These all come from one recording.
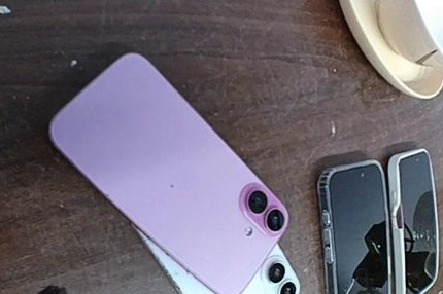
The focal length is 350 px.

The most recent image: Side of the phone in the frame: left.
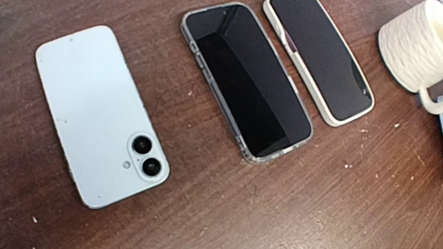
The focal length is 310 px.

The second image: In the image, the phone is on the left.
